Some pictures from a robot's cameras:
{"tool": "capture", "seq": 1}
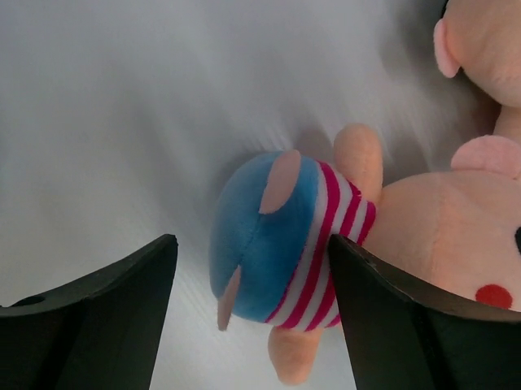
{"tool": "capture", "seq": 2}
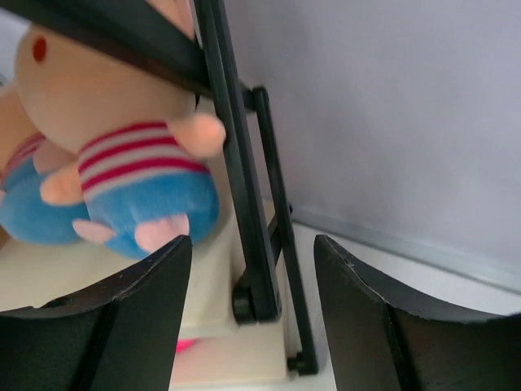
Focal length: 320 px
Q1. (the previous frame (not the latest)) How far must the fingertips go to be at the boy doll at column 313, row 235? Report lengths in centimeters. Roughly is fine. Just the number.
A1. 3

